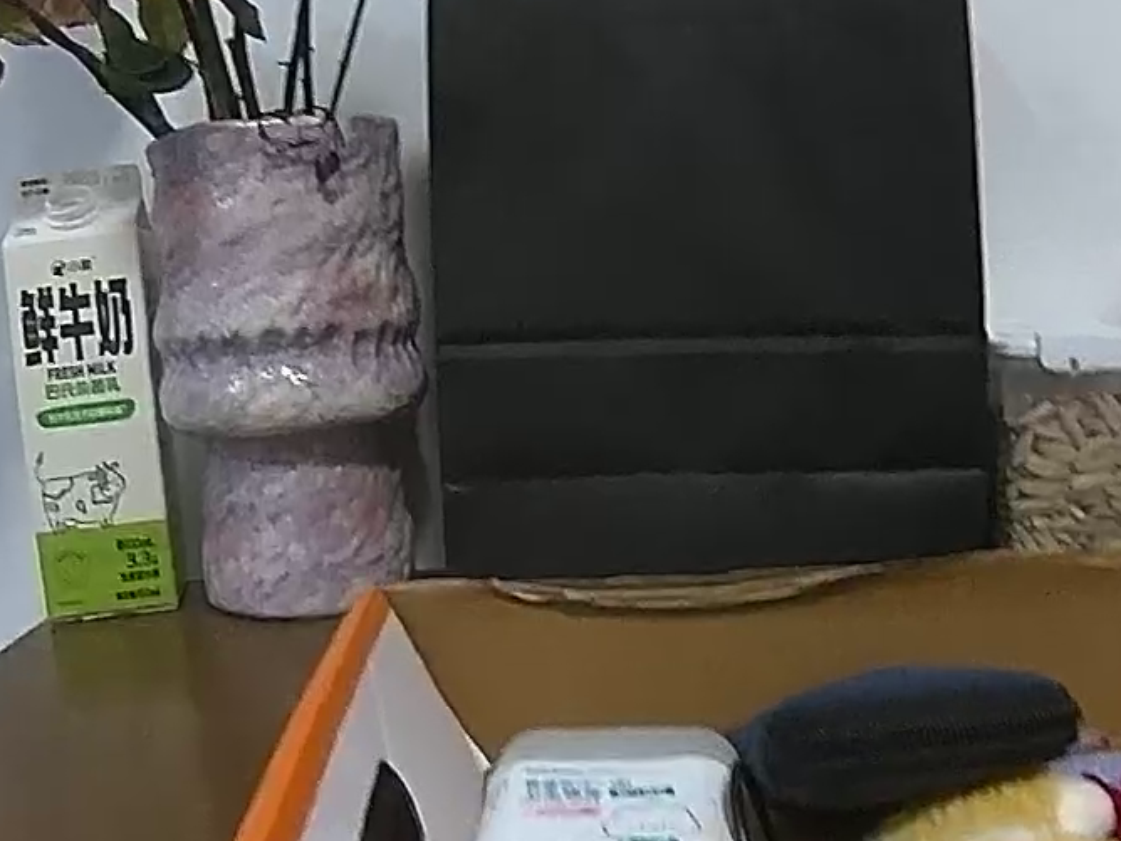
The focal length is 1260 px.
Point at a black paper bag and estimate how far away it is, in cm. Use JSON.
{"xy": [712, 244], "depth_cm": 56.1}
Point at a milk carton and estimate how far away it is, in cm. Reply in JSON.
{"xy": [91, 395], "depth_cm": 61.1}
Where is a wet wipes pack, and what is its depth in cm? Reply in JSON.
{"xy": [603, 831], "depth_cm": 28.1}
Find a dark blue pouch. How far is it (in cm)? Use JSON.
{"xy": [905, 722], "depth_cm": 26.4}
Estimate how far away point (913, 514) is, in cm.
57.6
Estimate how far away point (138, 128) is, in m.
0.669
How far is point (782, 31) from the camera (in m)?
0.533
